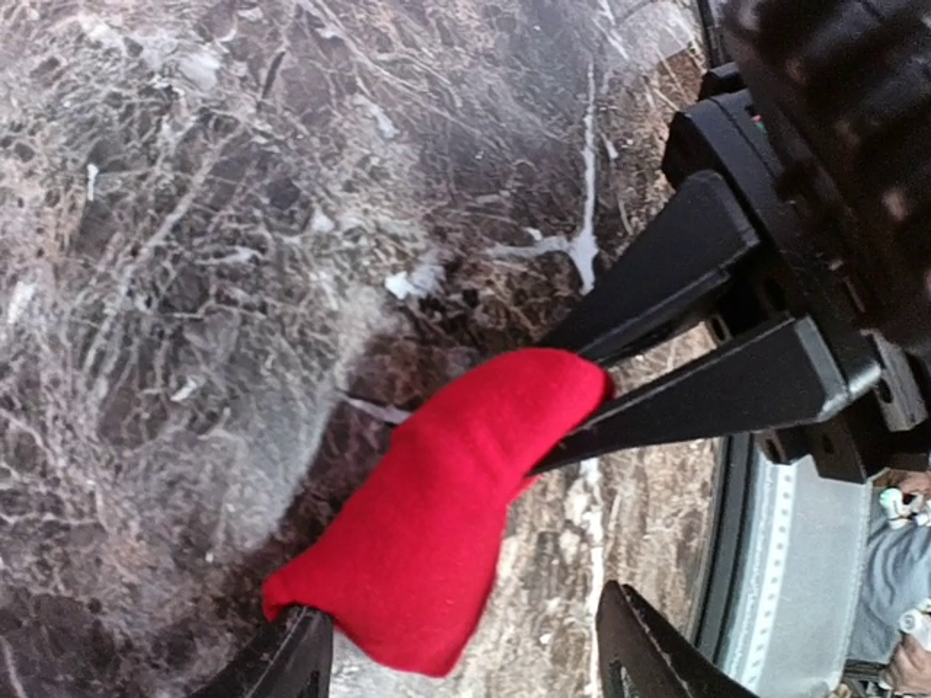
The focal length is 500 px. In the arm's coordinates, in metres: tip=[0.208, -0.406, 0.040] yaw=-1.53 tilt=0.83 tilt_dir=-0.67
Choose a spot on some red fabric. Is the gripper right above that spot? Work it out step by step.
Red fabric: at (402, 566)
Spot straight below the gripper: (464, 615)
Gap right in the image ≈ -0.014 m
Gap up in the image ≈ 0.013 m
Image right, in the arm's axes = (cos(yaw), sin(yaw)) = (cos(-1.53), sin(-1.53)) = (0.041, -0.999)
Image up, in the arm's axes = (-sin(yaw), cos(yaw)) = (0.999, 0.041)
Move = gap right × image right + gap up × image up = -0.014 × (0.041, -0.999) + 0.013 × (0.999, 0.041) = (0.012, 0.015) m
Target = tip + move = (0.208, -0.406) + (0.012, 0.015) = (0.220, -0.391) m
Length of the move = √(0.012² + 0.015²) = 0.019 m
Lined up (within 0.02 m)? 0.019 < 0.02, so yes
